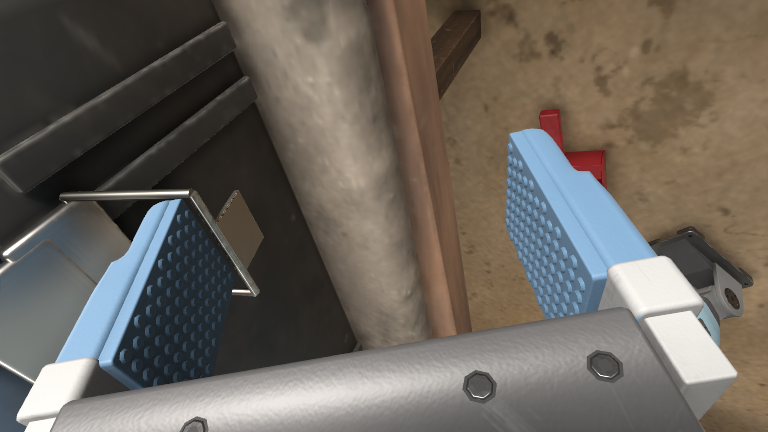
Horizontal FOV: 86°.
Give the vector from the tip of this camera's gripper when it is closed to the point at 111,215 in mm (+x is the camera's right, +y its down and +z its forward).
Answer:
(-89, 1, 18)

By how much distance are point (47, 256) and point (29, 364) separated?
35 mm

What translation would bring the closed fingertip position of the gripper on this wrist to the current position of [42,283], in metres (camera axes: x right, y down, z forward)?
(-0.098, 0.022, -0.001)

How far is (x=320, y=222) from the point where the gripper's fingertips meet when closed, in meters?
0.143

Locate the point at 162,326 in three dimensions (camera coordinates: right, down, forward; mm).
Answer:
(-54, 27, 101)

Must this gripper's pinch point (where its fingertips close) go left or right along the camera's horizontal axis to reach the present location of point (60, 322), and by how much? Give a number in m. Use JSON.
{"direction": "left", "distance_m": 0.098}

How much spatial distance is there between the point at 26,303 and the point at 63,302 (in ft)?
0.034

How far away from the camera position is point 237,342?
0.743 ft

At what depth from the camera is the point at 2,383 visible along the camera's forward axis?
0.131 m

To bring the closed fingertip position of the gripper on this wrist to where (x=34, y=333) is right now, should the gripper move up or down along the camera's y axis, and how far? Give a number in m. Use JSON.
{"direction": "down", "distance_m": 0.038}

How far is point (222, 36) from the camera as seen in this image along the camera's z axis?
178 millimetres

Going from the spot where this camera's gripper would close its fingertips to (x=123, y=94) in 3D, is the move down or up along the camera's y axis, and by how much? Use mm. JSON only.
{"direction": "up", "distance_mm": 42}

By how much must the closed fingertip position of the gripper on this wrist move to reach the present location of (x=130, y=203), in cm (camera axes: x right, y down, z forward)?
(-8.6, -0.4, 2.3)

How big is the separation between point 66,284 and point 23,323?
0.015 meters

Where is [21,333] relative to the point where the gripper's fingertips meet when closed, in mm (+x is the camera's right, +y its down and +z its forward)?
(-102, 37, -4)

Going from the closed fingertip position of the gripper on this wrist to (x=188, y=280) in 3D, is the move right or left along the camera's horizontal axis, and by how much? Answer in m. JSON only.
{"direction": "left", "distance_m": 0.045}

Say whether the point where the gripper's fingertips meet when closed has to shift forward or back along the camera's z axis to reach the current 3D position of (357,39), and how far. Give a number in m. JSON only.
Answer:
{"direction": "forward", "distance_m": 0.051}

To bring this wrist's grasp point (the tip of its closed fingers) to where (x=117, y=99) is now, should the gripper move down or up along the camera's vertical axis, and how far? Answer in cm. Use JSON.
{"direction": "up", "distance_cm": 3.9}

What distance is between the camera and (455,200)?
1.285 m

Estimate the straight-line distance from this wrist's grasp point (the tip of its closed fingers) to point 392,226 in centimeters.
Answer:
12.7
